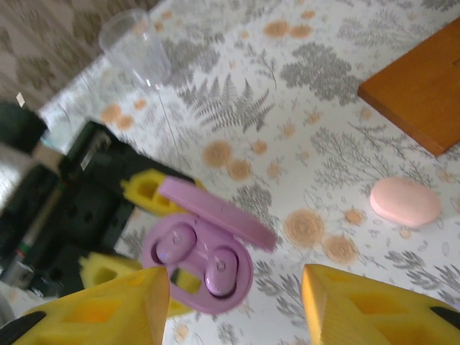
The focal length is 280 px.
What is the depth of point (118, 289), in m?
0.074
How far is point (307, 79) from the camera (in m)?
0.391
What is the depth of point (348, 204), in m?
0.302
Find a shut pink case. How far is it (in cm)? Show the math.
Pixel: (405, 202)
Endpoints: (396, 222), (414, 181)
Size in the image = sqrt((414 - 396)^2 + (222 - 181)^2) = 45 px
Real size ≈ 4.5 cm
Depth = focal length * real size / size in the image = 280 * 4.5 / 45 = 28.0 cm
